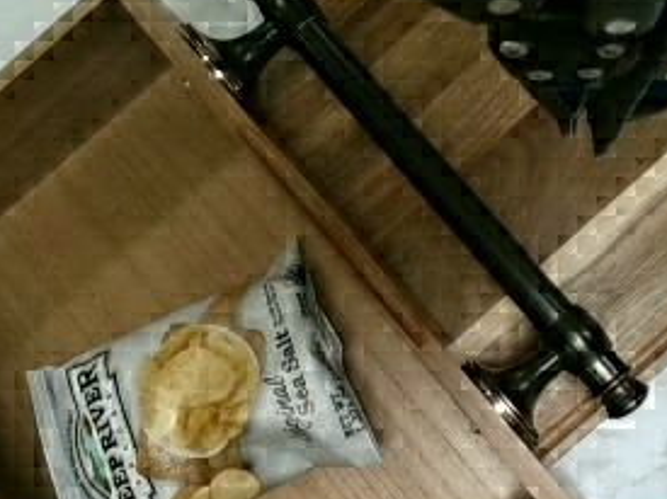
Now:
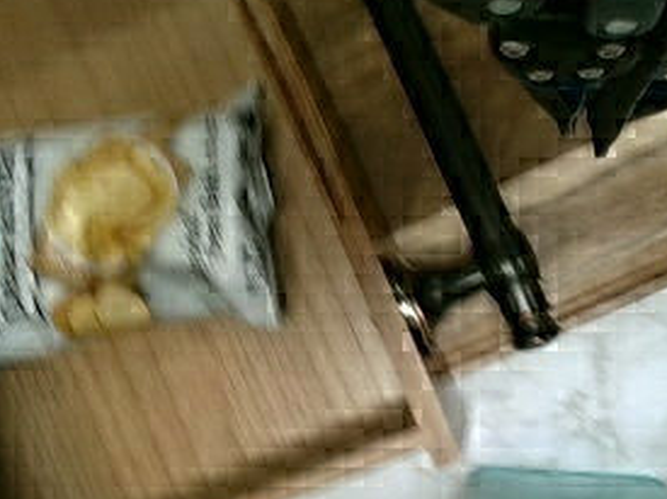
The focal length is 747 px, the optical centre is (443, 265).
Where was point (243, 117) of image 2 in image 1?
[293, 273]
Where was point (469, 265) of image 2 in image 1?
[542, 351]
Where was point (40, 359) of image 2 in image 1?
out of view
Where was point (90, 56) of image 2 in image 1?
[138, 263]
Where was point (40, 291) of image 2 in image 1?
[156, 494]
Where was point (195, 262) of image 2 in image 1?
[292, 424]
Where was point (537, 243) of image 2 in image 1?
[593, 310]
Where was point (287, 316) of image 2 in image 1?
[384, 447]
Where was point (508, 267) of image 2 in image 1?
[578, 342]
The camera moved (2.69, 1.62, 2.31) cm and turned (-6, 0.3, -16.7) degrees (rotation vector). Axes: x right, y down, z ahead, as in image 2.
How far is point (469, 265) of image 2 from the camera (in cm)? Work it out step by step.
Same point in image 1: (542, 351)
Lens distortion: small
Corrected for the turn = (542, 351) rotated by (6, -0.3, 16.7) degrees = (520, 297)
Parallax in x = 520 - 469 = 51 px
Pixels from centre = 520 - 443 = 77 px
Depth = (focal length * move right - pixels from centre * move ahead) / parallax = (747 * 2.69 - 77 * 2.31) / 51 = (2009.43 - 177.87) / 51 = 1831.56 / 51 = 35.9 cm
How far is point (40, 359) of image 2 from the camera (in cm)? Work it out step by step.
Same point in image 1: out of view, so can't triangulate
Depth ≈ 41.3 cm
